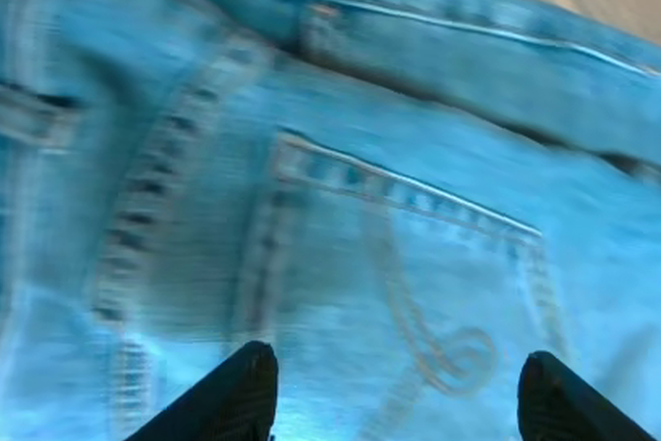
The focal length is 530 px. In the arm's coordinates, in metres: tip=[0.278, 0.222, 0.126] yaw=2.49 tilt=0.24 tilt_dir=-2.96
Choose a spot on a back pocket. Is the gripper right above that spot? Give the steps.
Back pocket: pixel (400, 273)
Going straight down, the gripper lands at: (348, 182)
Error right in the picture ≈ 0.021 m
Error up in the picture ≈ -0.039 m
Picture right, in the arm's axes = (cos(yaw), sin(yaw)) = (cos(2.49), sin(2.49)) = (-0.795, 0.606)
Picture up, in the arm's axes = (-sin(yaw), cos(yaw)) = (-0.606, -0.795)
Move = error right × picture right + error up × picture up = 0.021 × (-0.795, 0.606) + (-0.039) × (-0.606, -0.795) = (0.007, 0.044) m
New position = tip + move = (0.278, 0.222) + (0.007, 0.044) = (0.285, 0.266) m
Length of the move = √(0.007² + 0.044²) = 0.045 m
Lined up (within 0.02 m)? 0.045 ≥ 0.02, so no
